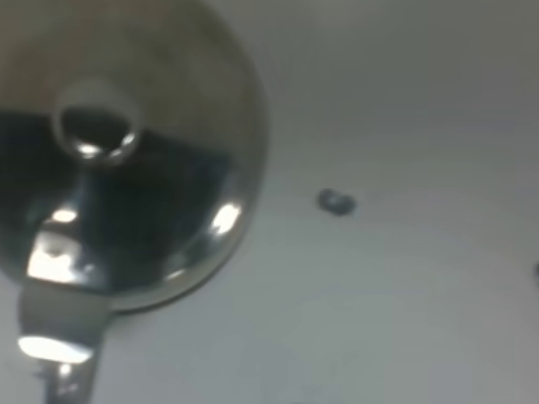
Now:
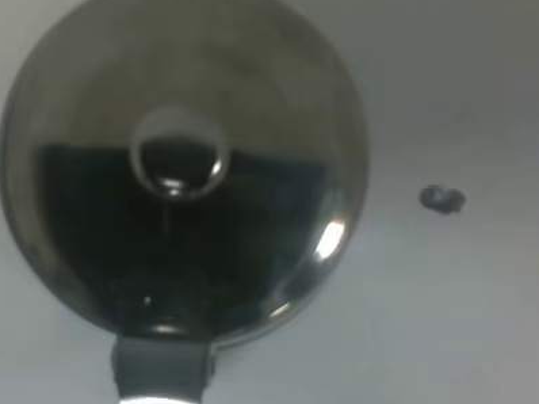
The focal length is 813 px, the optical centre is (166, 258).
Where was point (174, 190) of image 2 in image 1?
[89, 155]
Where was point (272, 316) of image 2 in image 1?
[168, 280]
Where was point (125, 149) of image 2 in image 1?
[47, 115]
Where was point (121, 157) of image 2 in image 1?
[43, 122]
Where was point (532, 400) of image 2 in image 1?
[394, 386]
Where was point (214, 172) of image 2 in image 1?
[126, 143]
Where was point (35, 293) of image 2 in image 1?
out of view
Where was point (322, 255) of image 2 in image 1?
[219, 231]
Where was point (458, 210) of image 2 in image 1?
[350, 214]
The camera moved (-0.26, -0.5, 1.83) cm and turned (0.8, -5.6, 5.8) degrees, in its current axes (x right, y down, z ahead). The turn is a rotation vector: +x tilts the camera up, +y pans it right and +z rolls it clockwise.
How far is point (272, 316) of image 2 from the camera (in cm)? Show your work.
Match in image 1: (168, 280)
Lens distortion: small
Without the rotation = (168, 280) rotated by (-0.8, 5.6, -5.8) degrees = (250, 287)
Shift in y = 287 - 316 = -29 px
Pixels from centre = 287 - 258 = 29 px
Depth = (focal length · move down - pixels from centre · move ahead) / shift = (813 · (-0.5) - 29 · 1.83) / (-29) = (-406.5 - 53.07) / (-29) = -459.57 / (-29) = 15.8 cm
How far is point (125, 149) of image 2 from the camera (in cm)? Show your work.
Match in image 1: (47, 115)
Lens distortion: small
Without the rotation = (47, 115) rotated by (-0.8, 5.6, -5.8) degrees = (114, 137)
Shift in y = 137 - 149 = -12 px
Pixels from centre = 137 - 258 = -121 px
Depth = (focal length · move down - pixels from centre · move ahead) / shift = (813 · (-0.5) - (-121) · 1.83) / (-12) = (-406.5 - (-221.43)) / (-12) = -185.07 / (-12) = 15.4 cm
